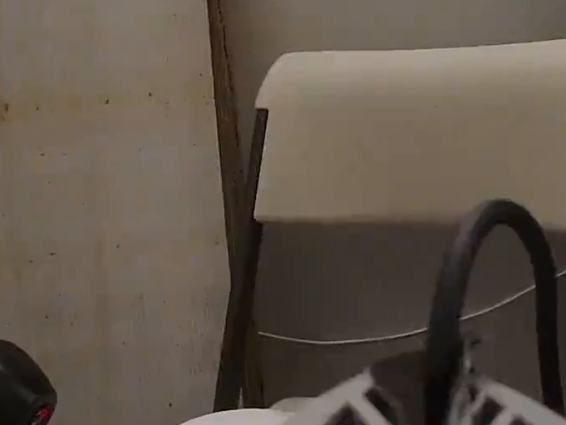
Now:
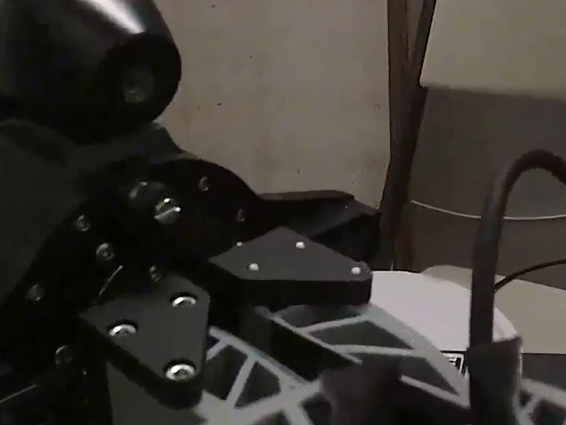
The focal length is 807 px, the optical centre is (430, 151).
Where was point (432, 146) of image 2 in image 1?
[272, 277]
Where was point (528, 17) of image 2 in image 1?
[355, 146]
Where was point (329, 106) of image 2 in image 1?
[167, 246]
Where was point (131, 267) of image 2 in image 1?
moved
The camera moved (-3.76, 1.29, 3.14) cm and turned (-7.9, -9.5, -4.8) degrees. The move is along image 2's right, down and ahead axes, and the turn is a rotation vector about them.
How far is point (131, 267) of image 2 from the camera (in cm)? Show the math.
In image 1: it moved, so can't triangulate
Estimated depth ≈ 19.8 cm
